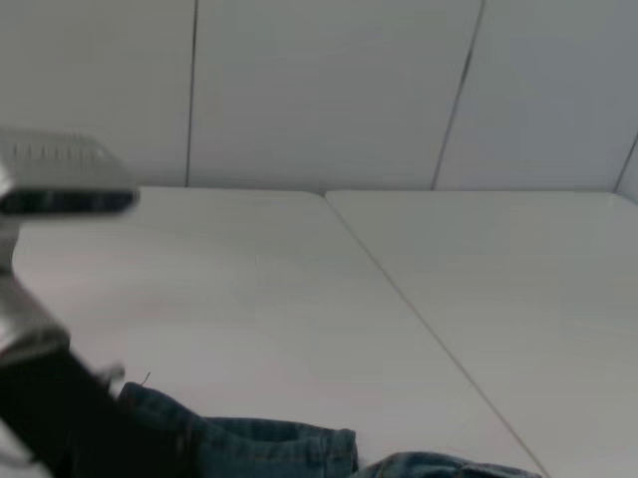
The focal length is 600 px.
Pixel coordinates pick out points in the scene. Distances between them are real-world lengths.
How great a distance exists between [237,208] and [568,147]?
23.13 inches

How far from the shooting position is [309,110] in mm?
846

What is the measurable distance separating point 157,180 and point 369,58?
337 mm

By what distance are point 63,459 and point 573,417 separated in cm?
43.0

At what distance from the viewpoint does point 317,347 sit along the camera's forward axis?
0.572 meters

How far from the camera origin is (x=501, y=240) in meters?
0.861

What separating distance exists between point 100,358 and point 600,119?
0.882 metres

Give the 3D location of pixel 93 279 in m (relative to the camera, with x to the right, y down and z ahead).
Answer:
(-0.232, 0.038, 0.609)

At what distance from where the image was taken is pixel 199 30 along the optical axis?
29.40 inches

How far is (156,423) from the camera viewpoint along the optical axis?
442 mm

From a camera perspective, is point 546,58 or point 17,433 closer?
point 17,433

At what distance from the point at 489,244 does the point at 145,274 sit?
18.43 inches

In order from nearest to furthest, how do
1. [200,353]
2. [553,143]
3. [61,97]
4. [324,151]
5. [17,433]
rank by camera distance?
1. [17,433]
2. [200,353]
3. [61,97]
4. [324,151]
5. [553,143]

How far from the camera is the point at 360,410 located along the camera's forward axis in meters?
0.506

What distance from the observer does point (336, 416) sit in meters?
0.496

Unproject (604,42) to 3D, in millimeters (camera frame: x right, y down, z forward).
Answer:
(433, -309, 947)

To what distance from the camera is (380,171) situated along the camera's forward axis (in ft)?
3.073

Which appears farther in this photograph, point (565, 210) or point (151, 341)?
point (565, 210)

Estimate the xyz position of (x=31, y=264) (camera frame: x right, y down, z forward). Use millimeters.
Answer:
(-296, 23, 614)

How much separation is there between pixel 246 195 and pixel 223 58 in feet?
0.609

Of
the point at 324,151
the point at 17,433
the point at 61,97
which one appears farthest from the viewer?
the point at 324,151

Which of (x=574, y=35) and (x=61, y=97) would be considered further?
(x=574, y=35)

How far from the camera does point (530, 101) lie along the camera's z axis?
0.958 meters
